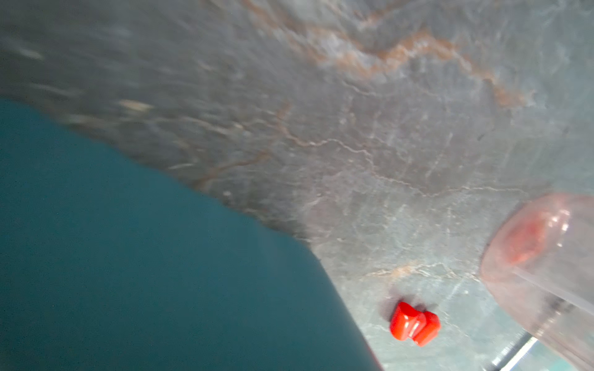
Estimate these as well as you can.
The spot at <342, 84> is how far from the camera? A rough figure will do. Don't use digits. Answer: Eight centimetres.
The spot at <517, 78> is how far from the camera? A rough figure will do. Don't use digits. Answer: Nine centimetres.
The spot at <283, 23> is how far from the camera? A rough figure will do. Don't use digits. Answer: Six centimetres.
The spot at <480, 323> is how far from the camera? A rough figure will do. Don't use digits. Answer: Nineteen centimetres.
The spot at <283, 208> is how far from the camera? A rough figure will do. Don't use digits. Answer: Nine centimetres.
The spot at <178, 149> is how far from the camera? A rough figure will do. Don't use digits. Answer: Seven centimetres.
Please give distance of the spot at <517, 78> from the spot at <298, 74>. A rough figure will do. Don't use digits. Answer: Ten centimetres.
